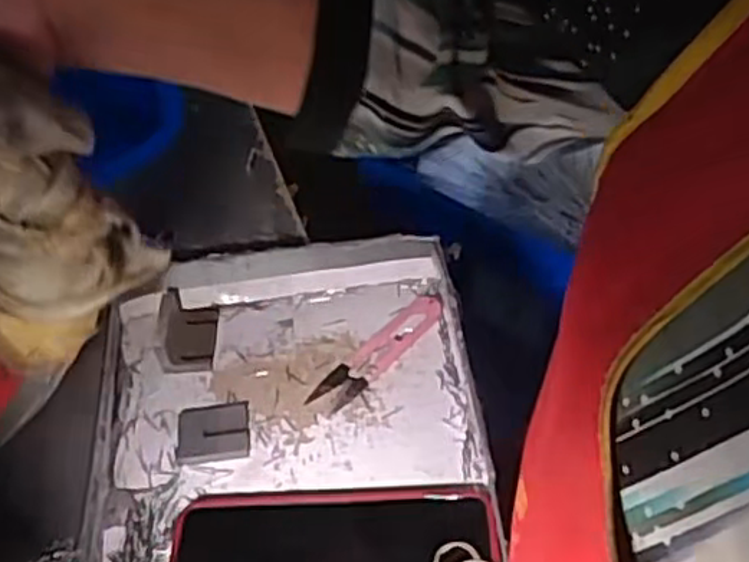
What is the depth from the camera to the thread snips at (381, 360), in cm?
52.6
